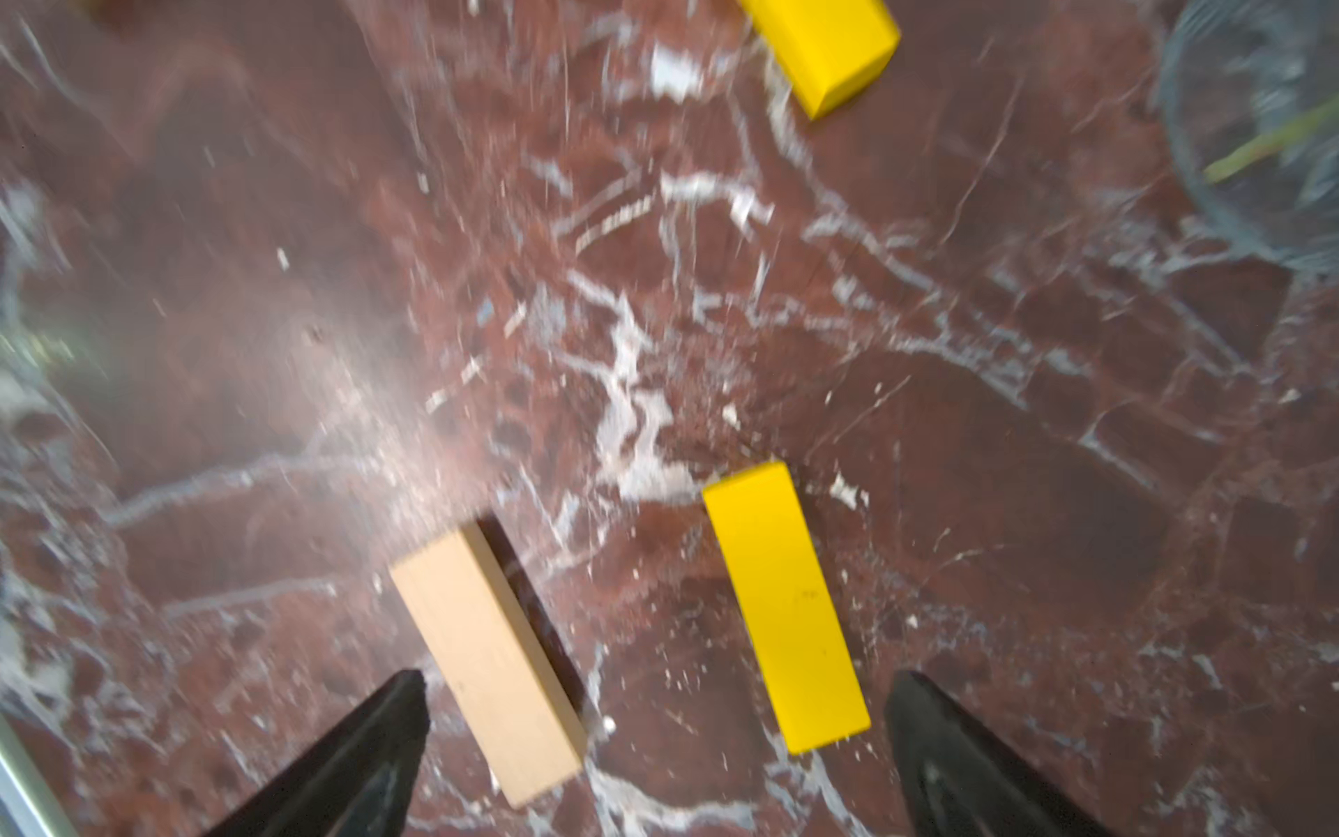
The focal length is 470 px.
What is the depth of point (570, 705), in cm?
17.7
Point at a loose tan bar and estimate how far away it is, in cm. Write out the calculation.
Pixel: (489, 664)
Edge pixels: (432, 542), (556, 785)
Apparent size = √((556 − 432)² + (785 − 542)²) = 273 px
Actual size ≈ 9.1 cm
Distance = focal length × actual size ÷ apparent size = 470 × 9.1 ÷ 273 = 15.7 cm
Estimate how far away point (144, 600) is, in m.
0.178
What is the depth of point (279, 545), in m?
0.178
